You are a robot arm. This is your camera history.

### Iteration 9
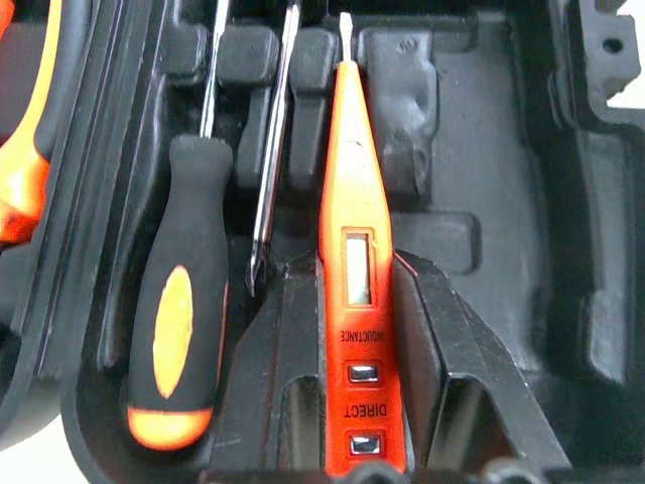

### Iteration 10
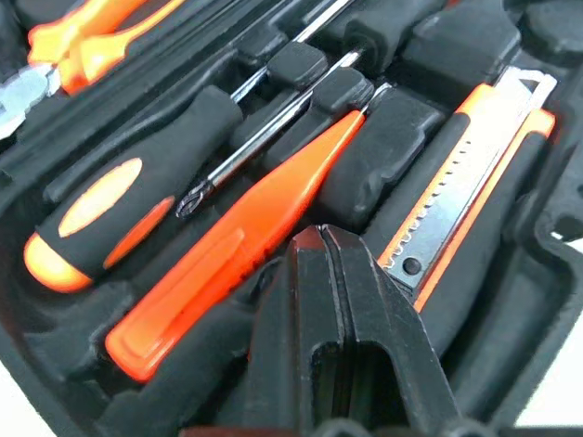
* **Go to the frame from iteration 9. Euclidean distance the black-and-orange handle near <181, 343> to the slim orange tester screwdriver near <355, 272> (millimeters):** 45
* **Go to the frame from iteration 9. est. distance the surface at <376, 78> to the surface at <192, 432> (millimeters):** 101
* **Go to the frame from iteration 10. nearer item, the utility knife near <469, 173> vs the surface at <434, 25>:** utility knife near <469, 173>
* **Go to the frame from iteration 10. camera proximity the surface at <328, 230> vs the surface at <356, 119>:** surface at <328, 230>
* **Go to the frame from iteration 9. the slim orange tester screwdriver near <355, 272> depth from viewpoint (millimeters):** 86
